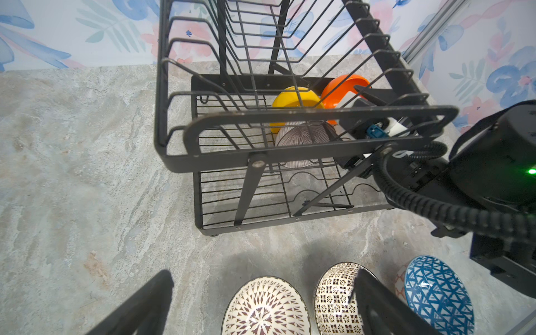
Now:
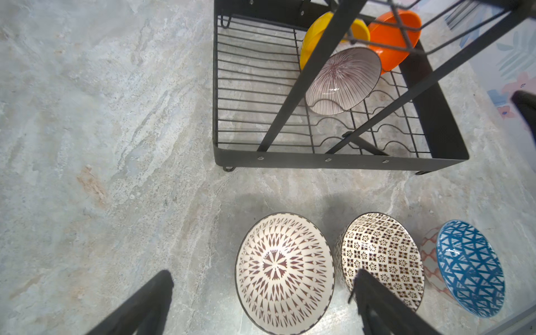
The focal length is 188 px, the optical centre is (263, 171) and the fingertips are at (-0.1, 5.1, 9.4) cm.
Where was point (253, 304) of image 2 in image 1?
out of view
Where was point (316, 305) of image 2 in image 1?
out of view
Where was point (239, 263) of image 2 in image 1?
[224, 330]
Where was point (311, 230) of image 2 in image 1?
[288, 288]
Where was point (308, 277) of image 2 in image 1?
[290, 330]
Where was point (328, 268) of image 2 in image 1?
[305, 323]
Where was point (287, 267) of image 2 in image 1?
[272, 322]
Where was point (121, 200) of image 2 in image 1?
[122, 279]
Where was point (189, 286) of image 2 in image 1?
out of view
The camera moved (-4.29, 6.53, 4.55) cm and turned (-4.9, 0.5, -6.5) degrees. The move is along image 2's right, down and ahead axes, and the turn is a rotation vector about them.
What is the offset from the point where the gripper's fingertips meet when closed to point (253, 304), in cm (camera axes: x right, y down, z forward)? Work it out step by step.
In image 1: out of view, so can't triangulate
Estimated depth ≈ 20.1 cm
Right of the camera ≈ -1.1 cm
Down from the camera ≈ 13.3 cm
Offset = (right, down, depth) - fingertips = (-1.1, 13.3, 20.1) - (-0.1, 5.1, 9.4) = (-1.0, 8.2, 10.7) cm
Would closing now pinch that exact spot? no
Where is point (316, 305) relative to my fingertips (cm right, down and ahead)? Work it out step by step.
In image 1: out of view, so can't triangulate
Estimated depth ≈ 21.0 cm
Right of the camera ≈ 6.0 cm
Down from the camera ≈ 14.0 cm
Offset = (right, down, depth) - fingertips = (6.0, 14.0, 21.0) - (-0.1, 5.1, 9.4) = (6.1, 8.9, 11.6) cm
Would closing now pinch that exact spot? no
